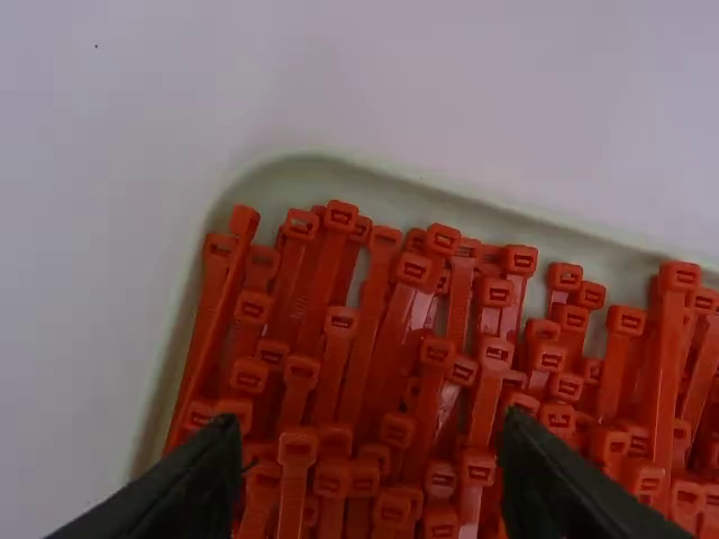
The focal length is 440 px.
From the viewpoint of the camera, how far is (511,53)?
0.478 ft

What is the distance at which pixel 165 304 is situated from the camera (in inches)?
4.92

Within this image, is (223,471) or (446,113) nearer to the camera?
(223,471)

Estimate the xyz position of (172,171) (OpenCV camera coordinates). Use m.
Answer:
(-0.059, -0.031, 0.130)

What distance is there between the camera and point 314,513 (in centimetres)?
11.2

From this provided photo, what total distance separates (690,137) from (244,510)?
184 mm

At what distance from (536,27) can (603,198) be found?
62 mm

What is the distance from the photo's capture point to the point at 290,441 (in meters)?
0.106

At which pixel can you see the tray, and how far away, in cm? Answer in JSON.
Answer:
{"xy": [326, 176], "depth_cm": 12.9}

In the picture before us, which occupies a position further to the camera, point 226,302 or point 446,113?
point 446,113

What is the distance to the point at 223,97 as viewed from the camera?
0.134 m

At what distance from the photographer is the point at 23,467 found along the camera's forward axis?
0.392 ft

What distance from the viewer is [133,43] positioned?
0.132 m

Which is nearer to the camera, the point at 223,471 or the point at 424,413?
the point at 223,471

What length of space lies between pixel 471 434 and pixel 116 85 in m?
0.145

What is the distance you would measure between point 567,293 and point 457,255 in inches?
1.49

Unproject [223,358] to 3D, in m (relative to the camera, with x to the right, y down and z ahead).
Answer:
(-0.040, 0.023, 0.119)

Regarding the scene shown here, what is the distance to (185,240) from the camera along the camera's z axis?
0.128 meters
